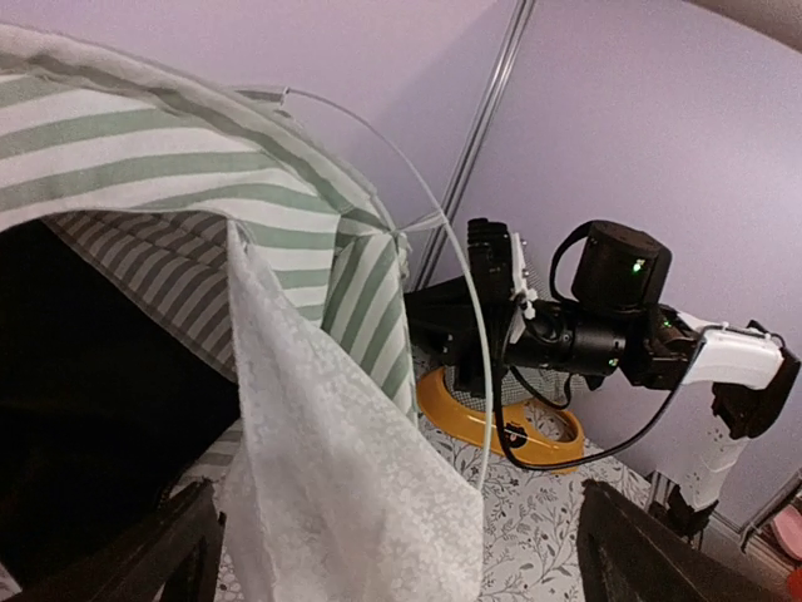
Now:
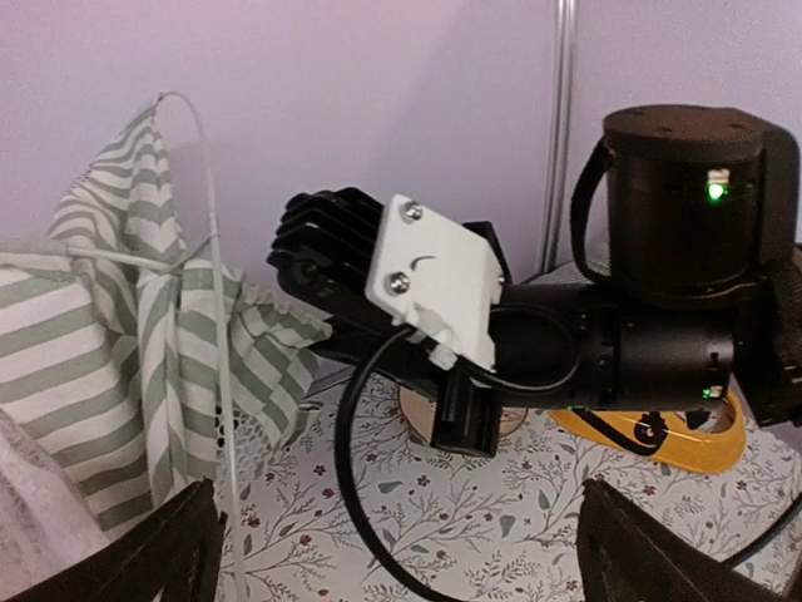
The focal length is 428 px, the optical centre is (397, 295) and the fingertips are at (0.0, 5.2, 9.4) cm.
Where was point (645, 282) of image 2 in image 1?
[596, 301]
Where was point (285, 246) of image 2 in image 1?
[486, 242]
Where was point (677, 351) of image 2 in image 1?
[600, 338]
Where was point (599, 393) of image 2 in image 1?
[562, 355]
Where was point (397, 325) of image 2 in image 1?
[517, 293]
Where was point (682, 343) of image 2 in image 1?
[602, 335]
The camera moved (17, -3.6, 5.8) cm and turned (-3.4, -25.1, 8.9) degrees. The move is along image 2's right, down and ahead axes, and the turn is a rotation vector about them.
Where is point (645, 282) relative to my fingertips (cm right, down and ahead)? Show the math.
Same point in image 1: (596, 301)
Lens distortion: too large to triangulate
Estimated depth ≈ 12.9 cm
Right of the camera ≈ 8.5 cm
Down from the camera ≈ -0.4 cm
From the fingertips = (right, down, depth) − fingertips = (8.5, -0.4, 12.9) − (0.0, 5.2, 9.4) = (8.5, -5.6, 3.5) cm
Between the fingers? no
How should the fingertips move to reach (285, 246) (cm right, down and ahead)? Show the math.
Same point in image 1: (486, 242)
Lens distortion: small
Corrected for the turn = (486, 242) rotated by (3.4, 25.1, -8.9) degrees = (704, 168)
Shift in x = 704 − 285 = 419 px
Pixels from centre = 704 − 397 = 307 px
Depth = (focal length × move right − pixels from centre × move ahead) ÷ shift = (428 × 17 − 307 × 5.8) ÷ 419 = (7276 − 1780.6) ÷ 419 = 5495.4 ÷ 419 = 13.1 cm
Right of the camera = (x − centre x) × depth ÷ focal length = (285 − 397) × 13.1 ÷ 428 = -3.4 cm
Down from the camera = (y − centre y) × depth ÷ focal length = (246 − 295) × 13.1 ÷ 428 = -1.5 cm
From the fingertips = (right, down, depth) − fingertips = (-3.4, -1.5, 13.1) − (0.0, 5.2, 9.4) = (-3.4, -6.7, 3.7) cm
Between the fingers? no
